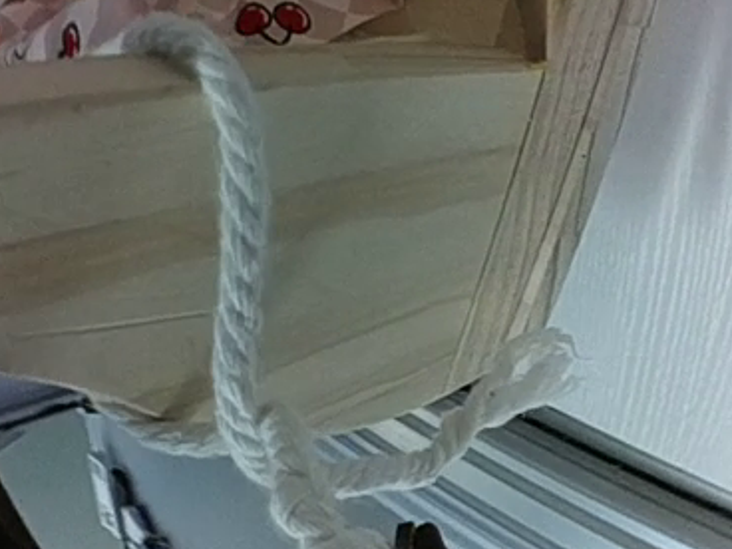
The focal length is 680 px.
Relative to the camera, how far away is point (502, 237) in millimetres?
163

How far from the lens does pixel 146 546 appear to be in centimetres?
82.8

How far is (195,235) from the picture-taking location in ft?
0.329

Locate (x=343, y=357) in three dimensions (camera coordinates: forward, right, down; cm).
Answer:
(14.6, -0.5, 1.8)

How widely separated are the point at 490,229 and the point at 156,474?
720 mm

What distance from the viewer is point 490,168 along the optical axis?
0.144 m

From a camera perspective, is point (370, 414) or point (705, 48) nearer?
point (370, 414)

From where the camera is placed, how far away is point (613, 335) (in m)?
0.283

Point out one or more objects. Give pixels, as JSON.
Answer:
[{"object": "white twisted rope", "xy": [243, 225]}]

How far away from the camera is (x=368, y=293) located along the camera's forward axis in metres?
0.140

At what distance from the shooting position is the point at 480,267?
0.539 ft

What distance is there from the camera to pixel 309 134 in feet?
0.350

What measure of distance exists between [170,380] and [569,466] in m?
0.250

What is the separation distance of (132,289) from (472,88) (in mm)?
73

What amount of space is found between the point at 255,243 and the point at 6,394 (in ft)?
2.759

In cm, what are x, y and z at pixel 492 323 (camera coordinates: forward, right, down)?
(18.4, 3.4, 1.3)

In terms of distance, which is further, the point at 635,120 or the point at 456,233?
the point at 635,120

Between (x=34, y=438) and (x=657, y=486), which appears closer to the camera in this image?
(x=657, y=486)
